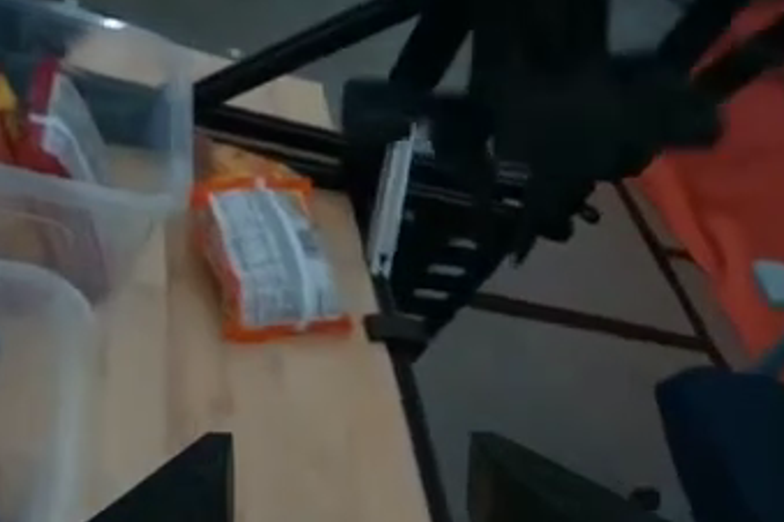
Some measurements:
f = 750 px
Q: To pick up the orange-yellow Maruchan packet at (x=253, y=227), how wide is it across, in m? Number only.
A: 0.09
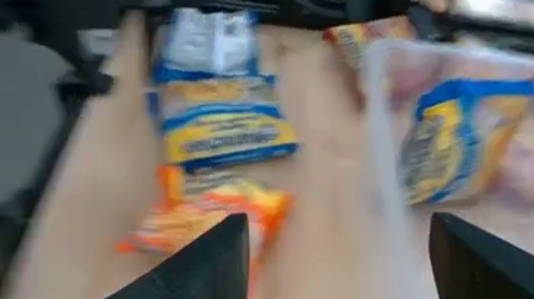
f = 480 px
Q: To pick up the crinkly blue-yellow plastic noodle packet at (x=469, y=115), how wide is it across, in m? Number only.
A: 0.09
